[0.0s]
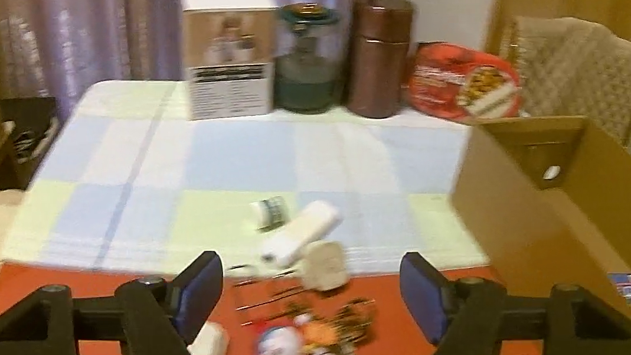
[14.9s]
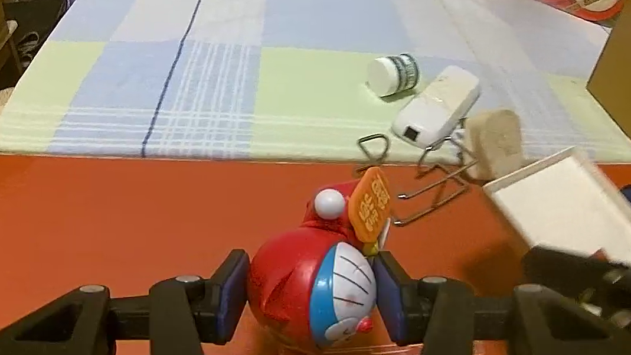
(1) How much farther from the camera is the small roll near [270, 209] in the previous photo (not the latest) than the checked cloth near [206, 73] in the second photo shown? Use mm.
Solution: 143 millimeters
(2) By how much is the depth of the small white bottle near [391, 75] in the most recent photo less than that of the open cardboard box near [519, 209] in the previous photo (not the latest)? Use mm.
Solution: 82 millimeters
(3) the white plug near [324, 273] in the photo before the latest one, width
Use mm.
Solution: 51 millimeters
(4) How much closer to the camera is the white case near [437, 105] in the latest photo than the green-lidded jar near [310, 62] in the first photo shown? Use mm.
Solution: 359 millimeters
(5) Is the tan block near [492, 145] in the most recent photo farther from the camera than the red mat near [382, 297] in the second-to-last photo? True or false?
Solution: false
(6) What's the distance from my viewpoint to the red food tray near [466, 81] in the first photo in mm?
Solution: 732 millimeters
